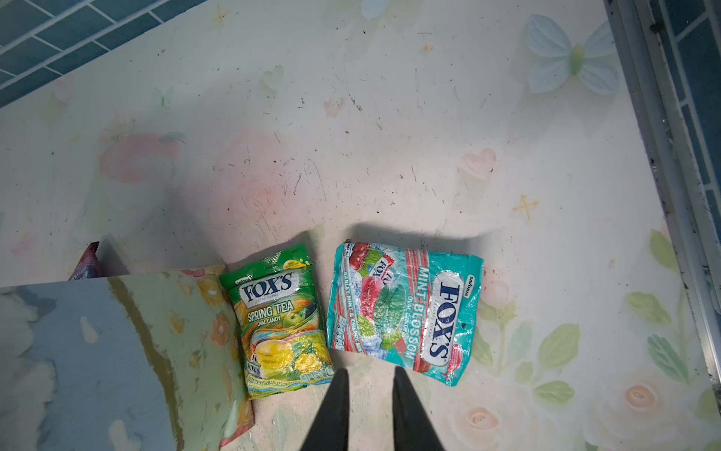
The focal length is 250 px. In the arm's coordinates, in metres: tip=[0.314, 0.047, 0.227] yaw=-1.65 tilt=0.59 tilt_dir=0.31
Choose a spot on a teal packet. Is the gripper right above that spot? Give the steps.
Teal packet: pixel (404, 295)
Where the gripper would land: (406, 299)
Offset right in the picture ≈ -0.001 m
Offset up in the picture ≈ 0.005 m
Picture right, in the arm's axes = (cos(yaw), sin(yaw)) = (cos(-1.65), sin(-1.65)) = (-0.079, -0.997)
Picture up, in the arm's axes = (-sin(yaw), cos(yaw)) = (0.997, -0.079)
Move = offset right × picture right + offset up × picture up = -0.001 × (-0.079, -0.997) + 0.005 × (0.997, -0.079) = (0.005, 0.001) m
Goal = tip + move = (0.314, 0.047) + (0.005, 0.001) = (0.319, 0.048) m
Length of the move = √(0.005² + 0.001²) = 0.005 m
Lined up (within 0.02 m)? 0.005 < 0.02, so yes
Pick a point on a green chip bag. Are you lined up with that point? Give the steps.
Green chip bag: pixel (271, 288)
Where the gripper would land: (406, 299)
Offset right in the picture ≈ -0.164 m
Offset up in the picture ≈ 0.007 m
Picture right, in the arm's axes = (cos(yaw), sin(yaw)) = (cos(-1.65), sin(-1.65)) = (-0.079, -0.997)
Picture up, in the arm's axes = (-sin(yaw), cos(yaw)) = (0.997, -0.079)
Move = offset right × picture right + offset up × picture up = -0.164 × (-0.079, -0.997) + 0.007 × (0.997, -0.079) = (0.020, 0.163) m
Goal = tip + move = (0.314, 0.047) + (0.020, 0.163) = (0.334, 0.210) m
Length of the move = √(0.020² + 0.163²) = 0.164 m
Lined up (within 0.02 m)? 0.164 ≥ 0.02, so no
